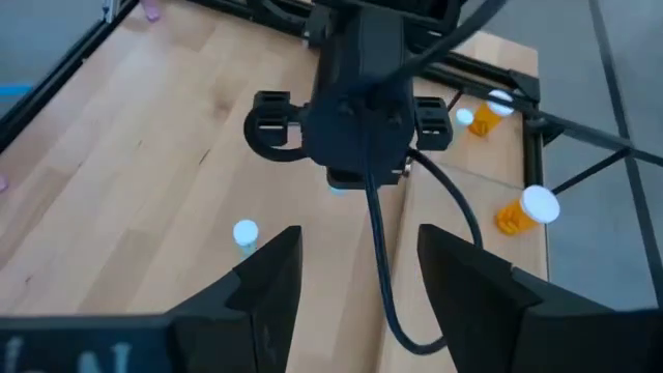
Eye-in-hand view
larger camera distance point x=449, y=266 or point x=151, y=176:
point x=151, y=176
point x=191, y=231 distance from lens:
418 mm
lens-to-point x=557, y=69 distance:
2083 mm
